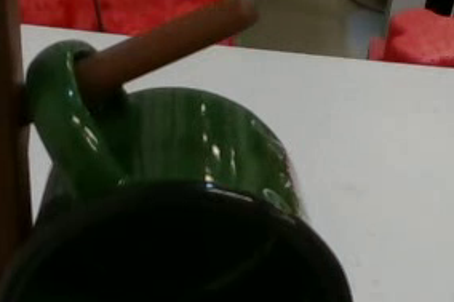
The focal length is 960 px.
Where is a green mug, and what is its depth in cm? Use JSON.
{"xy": [175, 282], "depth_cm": 30.3}
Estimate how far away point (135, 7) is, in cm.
104.8
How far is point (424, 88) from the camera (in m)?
0.834
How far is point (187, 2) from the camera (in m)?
1.069
